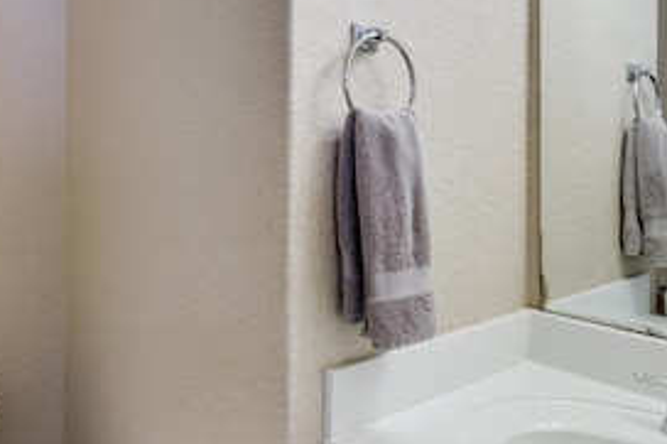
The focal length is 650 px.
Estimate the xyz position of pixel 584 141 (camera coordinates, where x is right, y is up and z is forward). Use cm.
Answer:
(49, 17, 136)

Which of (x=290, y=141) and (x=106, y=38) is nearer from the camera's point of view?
(x=290, y=141)

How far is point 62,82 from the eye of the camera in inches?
59.8

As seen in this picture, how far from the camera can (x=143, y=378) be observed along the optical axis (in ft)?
4.30

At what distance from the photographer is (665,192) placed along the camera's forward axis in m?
1.27

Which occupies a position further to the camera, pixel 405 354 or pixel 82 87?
pixel 82 87

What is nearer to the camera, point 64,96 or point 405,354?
point 405,354

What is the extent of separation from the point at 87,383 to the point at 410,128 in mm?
1009

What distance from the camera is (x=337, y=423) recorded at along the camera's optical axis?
104cm

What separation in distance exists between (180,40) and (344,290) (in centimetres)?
52

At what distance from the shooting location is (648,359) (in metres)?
1.25

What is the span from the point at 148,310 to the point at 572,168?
2.92 feet

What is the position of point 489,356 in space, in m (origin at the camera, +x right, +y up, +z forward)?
(0.28, -0.24, 1.31)

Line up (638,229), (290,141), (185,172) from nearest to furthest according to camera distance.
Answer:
(290,141)
(185,172)
(638,229)

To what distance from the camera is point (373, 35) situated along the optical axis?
3.28 feet

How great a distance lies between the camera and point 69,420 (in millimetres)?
1632

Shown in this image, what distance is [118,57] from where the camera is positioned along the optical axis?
1.29 meters

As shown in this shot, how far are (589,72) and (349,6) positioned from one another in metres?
0.60

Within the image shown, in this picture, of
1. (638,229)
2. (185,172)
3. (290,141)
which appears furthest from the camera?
(638,229)

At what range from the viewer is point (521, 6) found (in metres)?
1.31

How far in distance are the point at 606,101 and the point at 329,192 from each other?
664 millimetres

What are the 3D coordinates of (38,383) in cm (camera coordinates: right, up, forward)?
(-74, -39, 161)

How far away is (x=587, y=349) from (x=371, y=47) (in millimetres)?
715
